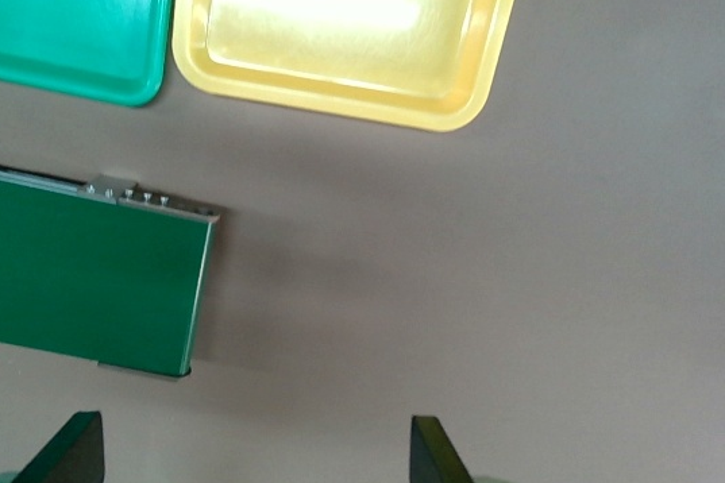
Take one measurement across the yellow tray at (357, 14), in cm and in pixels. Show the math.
Actual size ≈ 26.8 cm
Edges: (174, 21), (506, 21)
Apparent size = 506 − 174 = 332 px
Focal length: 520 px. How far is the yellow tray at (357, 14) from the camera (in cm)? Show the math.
Depth = focal length × actual size / apparent size = 520 × 26.8 / 332 = 42.0 cm
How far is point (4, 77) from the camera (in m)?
0.43
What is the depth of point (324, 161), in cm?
48.0
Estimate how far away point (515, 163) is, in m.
0.48
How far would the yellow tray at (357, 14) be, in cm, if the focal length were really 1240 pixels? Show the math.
Depth = focal length × actual size / apparent size = 1240 × 26.8 / 332 = 100.1 cm
